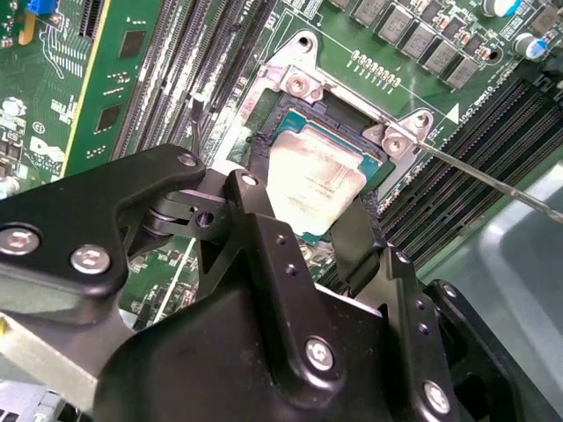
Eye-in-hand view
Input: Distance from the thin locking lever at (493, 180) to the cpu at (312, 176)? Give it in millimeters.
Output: 65 mm
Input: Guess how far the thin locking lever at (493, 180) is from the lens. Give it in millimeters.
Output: 102 mm
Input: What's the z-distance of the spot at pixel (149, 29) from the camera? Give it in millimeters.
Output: 120 mm
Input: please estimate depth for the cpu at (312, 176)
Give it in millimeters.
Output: 144 mm
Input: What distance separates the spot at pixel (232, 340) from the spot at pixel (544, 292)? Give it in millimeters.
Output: 132 mm
